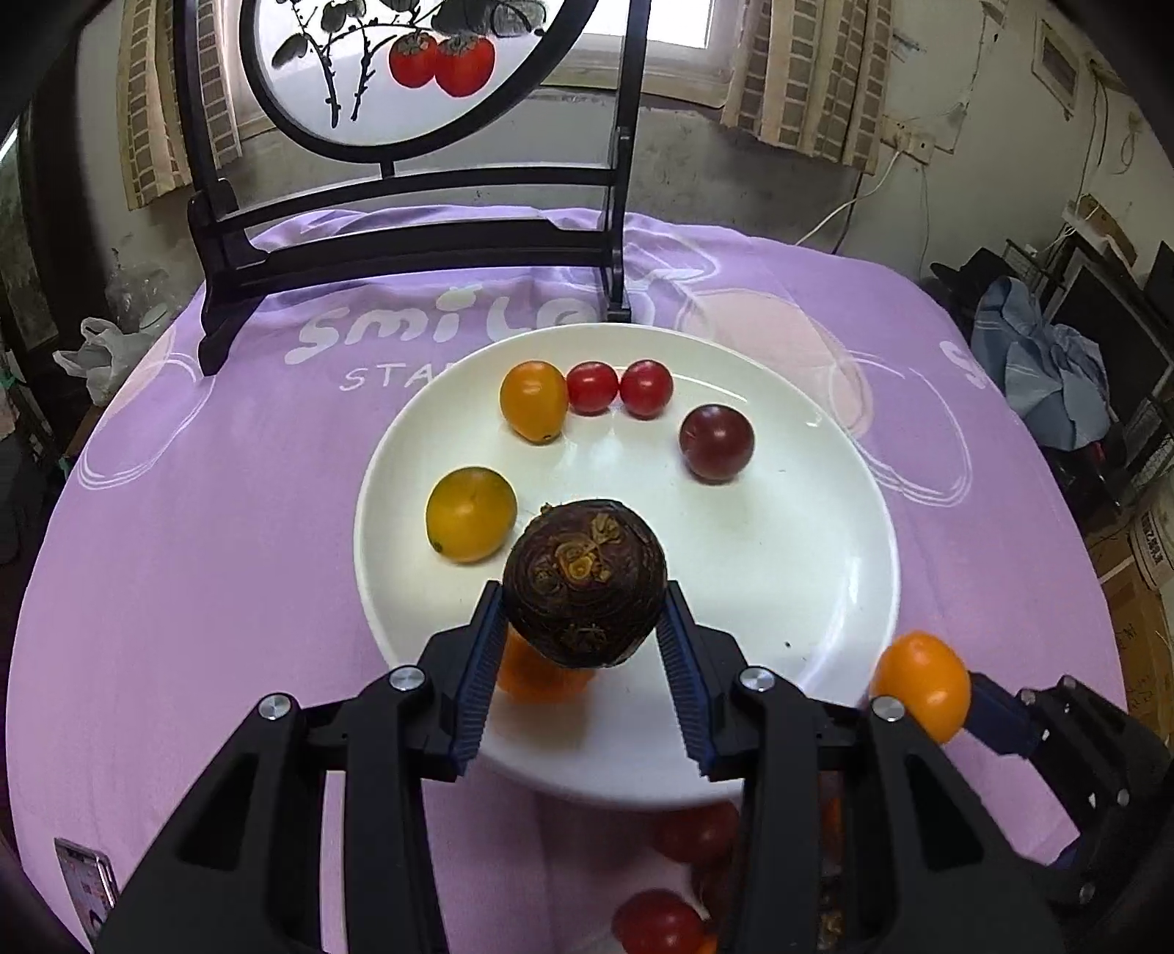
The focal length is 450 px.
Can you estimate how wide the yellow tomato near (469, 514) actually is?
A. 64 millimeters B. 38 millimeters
B
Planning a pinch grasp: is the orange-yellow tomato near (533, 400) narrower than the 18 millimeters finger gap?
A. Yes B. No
B
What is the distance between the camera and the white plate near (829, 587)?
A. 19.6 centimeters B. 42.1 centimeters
A
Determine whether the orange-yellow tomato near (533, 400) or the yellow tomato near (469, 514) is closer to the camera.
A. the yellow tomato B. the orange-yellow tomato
A
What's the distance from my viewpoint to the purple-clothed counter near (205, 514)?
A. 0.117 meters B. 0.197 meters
B
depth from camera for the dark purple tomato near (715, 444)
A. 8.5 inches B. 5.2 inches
A
